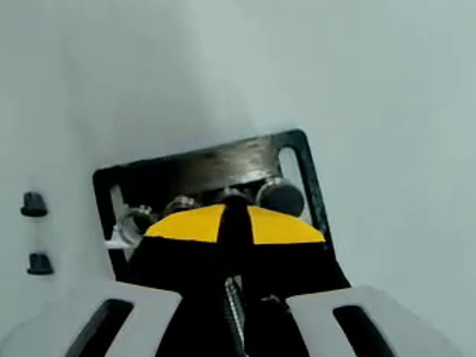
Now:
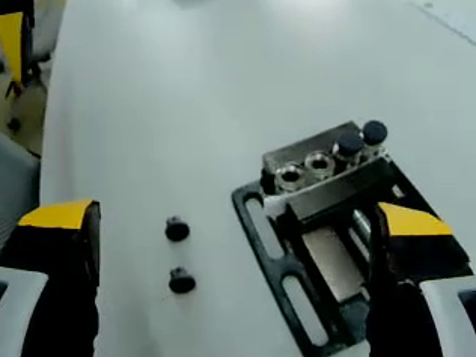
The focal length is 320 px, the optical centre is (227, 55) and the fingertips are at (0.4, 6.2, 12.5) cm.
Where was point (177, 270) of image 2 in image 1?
[32, 254]
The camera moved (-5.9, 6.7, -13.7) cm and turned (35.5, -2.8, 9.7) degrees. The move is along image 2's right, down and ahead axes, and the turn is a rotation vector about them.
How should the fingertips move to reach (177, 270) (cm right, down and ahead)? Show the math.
Match in image 1: (32, 254)
Lens distortion: too large to triangulate
Estimated depth ≈ 18.6 cm
Right of the camera ≈ -3.5 cm
Down from the camera ≈ 15.1 cm
From the fingertips = (right, down, depth) - fingertips = (-3.5, 15.1, 18.6) - (0.4, 6.2, 12.5) = (-3.9, 8.9, 6.1) cm
Between the fingers? no
